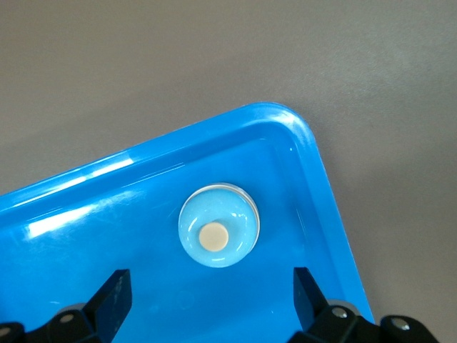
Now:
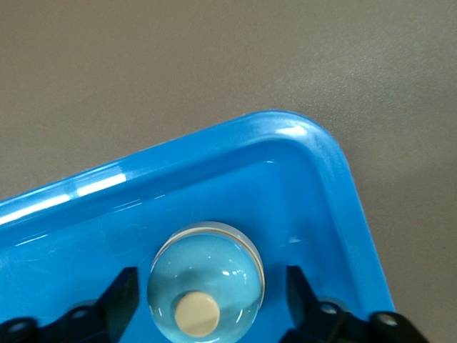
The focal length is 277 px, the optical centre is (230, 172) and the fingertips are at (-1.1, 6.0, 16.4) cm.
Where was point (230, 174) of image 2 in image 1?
[234, 149]
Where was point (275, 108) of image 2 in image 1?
[266, 100]
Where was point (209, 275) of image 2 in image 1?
[221, 214]
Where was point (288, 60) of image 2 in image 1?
[276, 65]
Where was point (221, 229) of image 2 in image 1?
[229, 186]
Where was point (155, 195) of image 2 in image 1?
[178, 165]
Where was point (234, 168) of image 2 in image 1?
[238, 145]
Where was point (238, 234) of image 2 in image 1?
[241, 191]
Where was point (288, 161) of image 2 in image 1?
[276, 139]
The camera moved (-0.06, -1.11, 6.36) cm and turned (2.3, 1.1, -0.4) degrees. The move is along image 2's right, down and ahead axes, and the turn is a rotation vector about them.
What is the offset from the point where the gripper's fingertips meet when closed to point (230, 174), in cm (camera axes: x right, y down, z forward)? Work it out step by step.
In image 1: (234, 149)
Lens distortion: small
With the camera's turn undone = (234, 149) rotated by (-2.3, -1.1, 0.4) degrees = (229, 160)
Parallax in y = 160 - 174 = -14 px
Pixels from centre = 160 - 172 = -12 px
Depth = (focal length * move down - pixels from centre * move ahead) / parallax = (277 * (-1.11) - (-12) * 6.36) / (-14) = (-307.47 - (-76.32)) / (-14) = -231.15 / (-14) = 16.5 cm
Right of the camera = (x - centre x) * depth / focal length = (230 - 230) * 16.5 / 277 = 0.0 cm
Down from the camera = (y - centre y) * depth / focal length = (174 - 172) * 16.5 / 277 = 0.1 cm
From the fingertips = (right, down, depth) - fingertips = (0.0, 0.1, 16.5) - (-1.1, 6.0, 16.4) = (1.1, -5.9, 0.1) cm
Is that point where the fingertips would close? no
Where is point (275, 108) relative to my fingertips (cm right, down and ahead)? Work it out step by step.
In image 1: (266, 100)
Lens distortion: small
With the camera's turn undone = (266, 100) rotated by (-2.3, -1.1, 0.4) degrees = (261, 112)
Parallax in x = 261 - 275 = -14 px
Pixels from centre = 261 - 230 = 31 px
Depth = (focal length * move right - pixels from centre * move ahead) / parallax = (277 * (-0.06) - 31 * 6.36) / (-14) = (-16.62 - 197.16) / (-14) = -213.78 / (-14) = 15.3 cm
Right of the camera = (x - centre x) * depth / focal length = (275 - 230) * 15.3 / 277 = 2.5 cm
Down from the camera = (y - centre y) * depth / focal length = (108 - 172) * 15.3 / 277 = -3.5 cm
From the fingertips = (right, down, depth) - fingertips = (2.5, -3.5, 15.3) - (-1.1, 6.0, 16.4) = (3.6, -9.5, -1.1) cm
Is that point where the fingertips would close? no
